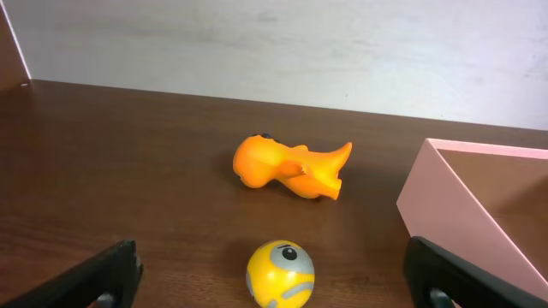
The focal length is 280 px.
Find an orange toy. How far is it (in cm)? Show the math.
Location: (305, 169)
Endpoints: (234, 160), (339, 171)
Apparent span = sqrt((339 - 234)**2 + (171 - 160)**2) = 106 px
Real span ~ 12.9 cm
Distance = focal length * real span / apparent span = 280 * 12.9 / 106 = 34.1 cm
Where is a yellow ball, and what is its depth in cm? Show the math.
Location: (280, 268)
Endpoints: (247, 274), (313, 274)
Apparent span = 313 - 247 = 66 px
Real span ~ 5.5 cm
Distance = focal length * real span / apparent span = 280 * 5.5 / 66 = 23.3 cm
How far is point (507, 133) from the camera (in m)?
0.598
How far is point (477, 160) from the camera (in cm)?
31.7
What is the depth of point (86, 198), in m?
0.328
